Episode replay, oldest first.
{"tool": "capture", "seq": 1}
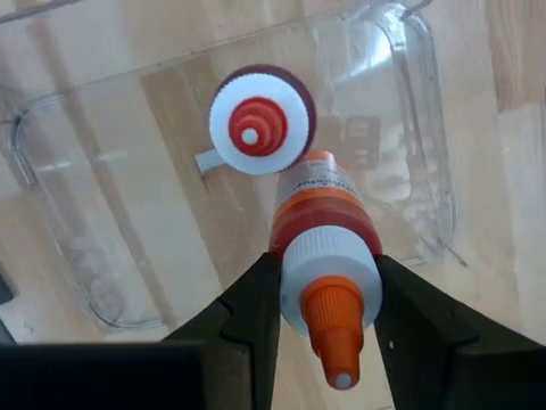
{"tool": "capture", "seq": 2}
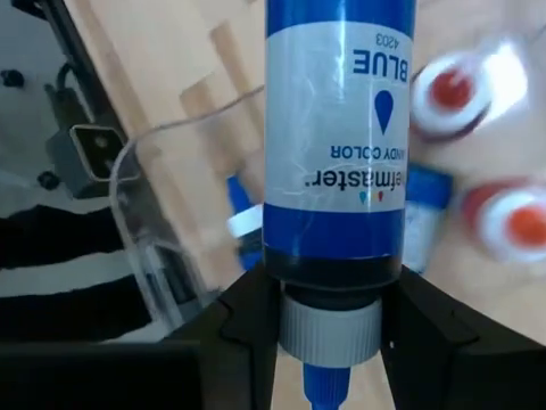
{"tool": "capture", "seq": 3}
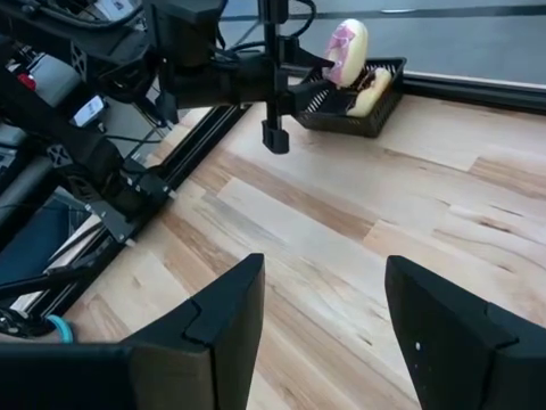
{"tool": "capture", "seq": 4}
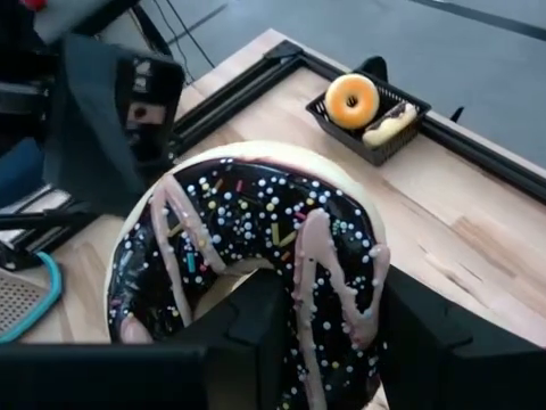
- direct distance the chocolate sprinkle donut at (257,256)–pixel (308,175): 2.2 centimetres.
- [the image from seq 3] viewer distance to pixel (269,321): 41.8 centimetres.
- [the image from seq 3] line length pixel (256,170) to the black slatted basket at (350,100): 18.3 centimetres.
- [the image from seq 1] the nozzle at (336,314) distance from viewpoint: 7.9 centimetres.
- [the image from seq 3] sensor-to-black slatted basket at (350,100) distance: 49.7 centimetres.
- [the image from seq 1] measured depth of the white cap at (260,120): 9.5 centimetres.
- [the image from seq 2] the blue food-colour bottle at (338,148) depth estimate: 7.2 centimetres.
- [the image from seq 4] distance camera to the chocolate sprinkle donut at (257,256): 8.6 centimetres.
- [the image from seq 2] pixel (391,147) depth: 7.4 centimetres.
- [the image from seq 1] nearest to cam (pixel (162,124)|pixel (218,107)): Pixel (218,107).
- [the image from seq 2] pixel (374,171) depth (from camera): 7.3 centimetres.
